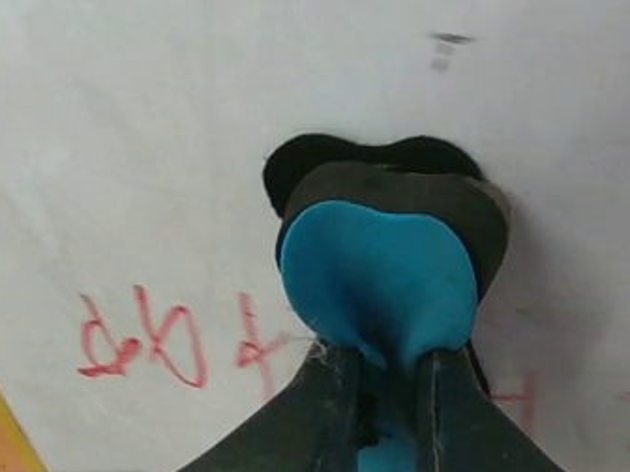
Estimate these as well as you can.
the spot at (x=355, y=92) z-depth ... 138 mm
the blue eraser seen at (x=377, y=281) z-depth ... 121 mm
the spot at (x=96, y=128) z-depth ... 161 mm
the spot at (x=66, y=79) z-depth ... 156 mm
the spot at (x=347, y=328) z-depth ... 127 mm
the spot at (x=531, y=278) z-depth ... 145 mm
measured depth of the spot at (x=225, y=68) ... 144 mm
